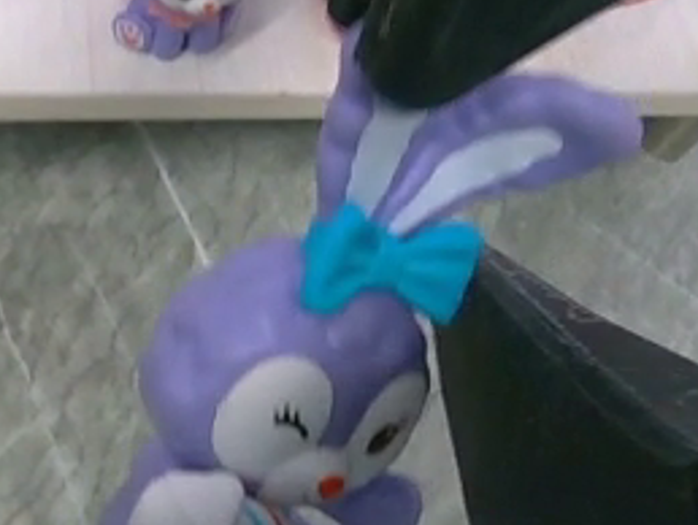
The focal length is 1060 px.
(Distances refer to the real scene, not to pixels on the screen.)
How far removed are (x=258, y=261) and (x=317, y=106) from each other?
23.6cm

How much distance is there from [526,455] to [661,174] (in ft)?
1.211

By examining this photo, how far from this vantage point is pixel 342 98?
114 millimetres

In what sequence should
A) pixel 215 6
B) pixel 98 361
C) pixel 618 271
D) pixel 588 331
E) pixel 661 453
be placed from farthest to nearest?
1. pixel 618 271
2. pixel 98 361
3. pixel 215 6
4. pixel 588 331
5. pixel 661 453

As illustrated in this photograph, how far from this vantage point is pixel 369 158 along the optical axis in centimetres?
11.5

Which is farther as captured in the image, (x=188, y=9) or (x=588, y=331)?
(x=188, y=9)

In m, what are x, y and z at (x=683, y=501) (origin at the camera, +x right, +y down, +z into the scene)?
(0.022, 0.016, 0.078)

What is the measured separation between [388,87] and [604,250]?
34.7 centimetres

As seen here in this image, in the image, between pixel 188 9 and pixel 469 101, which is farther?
pixel 188 9

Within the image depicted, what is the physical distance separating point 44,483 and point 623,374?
0.906 ft

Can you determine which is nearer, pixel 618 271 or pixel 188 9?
pixel 188 9

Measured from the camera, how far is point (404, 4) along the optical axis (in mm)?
93

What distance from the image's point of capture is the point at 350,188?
11.7 cm

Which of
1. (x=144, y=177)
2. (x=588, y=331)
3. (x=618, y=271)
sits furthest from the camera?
(x=618, y=271)

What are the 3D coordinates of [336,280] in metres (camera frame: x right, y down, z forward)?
(-0.002, 0.002, 0.119)

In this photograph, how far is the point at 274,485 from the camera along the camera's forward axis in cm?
12.1

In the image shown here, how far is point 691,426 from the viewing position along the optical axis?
0.086 m

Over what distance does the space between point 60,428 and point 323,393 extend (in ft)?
0.815

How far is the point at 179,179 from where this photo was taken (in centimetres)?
39.4

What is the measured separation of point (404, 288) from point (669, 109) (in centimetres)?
30.6

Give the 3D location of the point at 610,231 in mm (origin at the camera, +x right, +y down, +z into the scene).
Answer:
(103, -14, 440)

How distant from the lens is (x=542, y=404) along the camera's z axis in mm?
107

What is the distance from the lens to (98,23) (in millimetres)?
336
